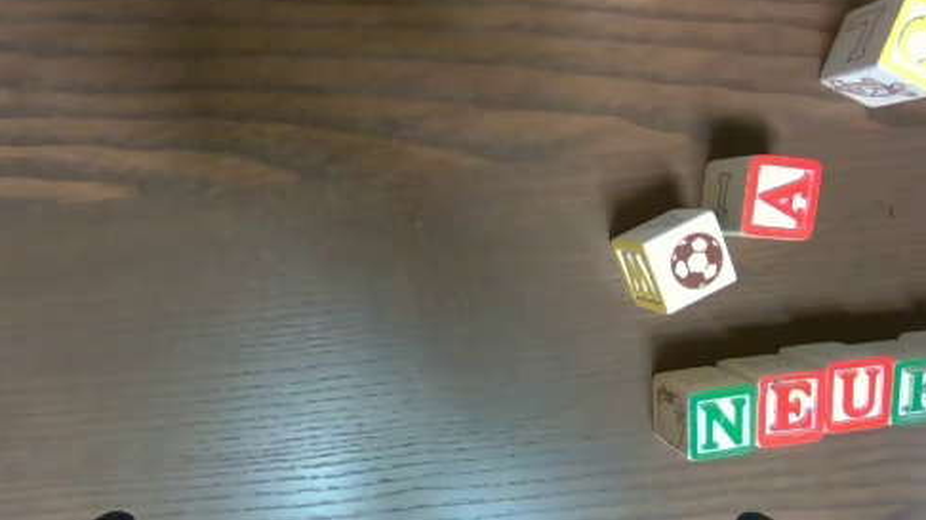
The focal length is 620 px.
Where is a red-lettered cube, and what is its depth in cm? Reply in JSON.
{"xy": [759, 187], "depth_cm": 23.0}
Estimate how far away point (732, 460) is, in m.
0.282
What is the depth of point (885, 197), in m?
0.270
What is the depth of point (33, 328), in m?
0.236
